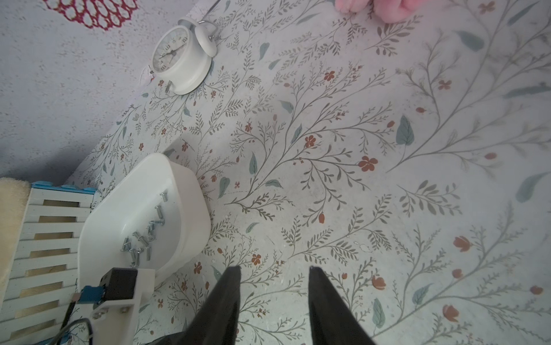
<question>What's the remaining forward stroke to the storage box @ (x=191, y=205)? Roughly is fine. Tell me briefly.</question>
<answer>152 mm.</answer>
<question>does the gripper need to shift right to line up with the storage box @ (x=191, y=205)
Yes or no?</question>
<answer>no</answer>
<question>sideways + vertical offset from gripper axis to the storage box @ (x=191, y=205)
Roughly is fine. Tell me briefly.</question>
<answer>It's 114 mm left and 72 mm down.</answer>
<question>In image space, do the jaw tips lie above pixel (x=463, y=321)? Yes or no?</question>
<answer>Yes.</answer>
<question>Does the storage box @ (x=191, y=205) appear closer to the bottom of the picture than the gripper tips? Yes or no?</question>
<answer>No.</answer>
